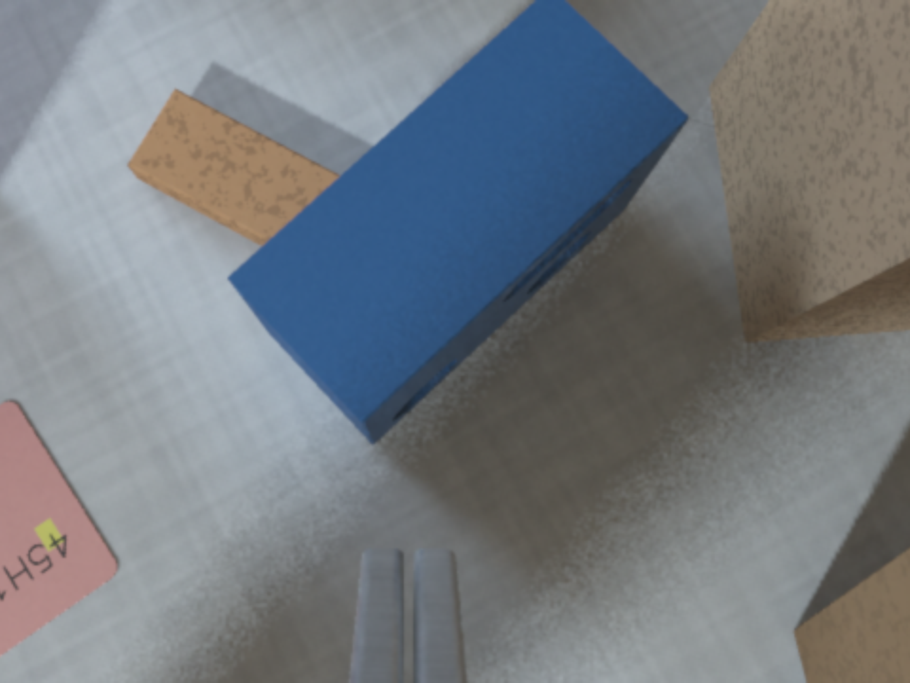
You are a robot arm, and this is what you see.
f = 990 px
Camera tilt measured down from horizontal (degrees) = 80 degrees
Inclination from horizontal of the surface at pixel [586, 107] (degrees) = 0 degrees
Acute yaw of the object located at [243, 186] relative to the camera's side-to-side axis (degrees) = 28 degrees
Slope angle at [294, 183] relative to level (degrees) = 0 degrees
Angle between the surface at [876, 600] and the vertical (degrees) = 0 degrees
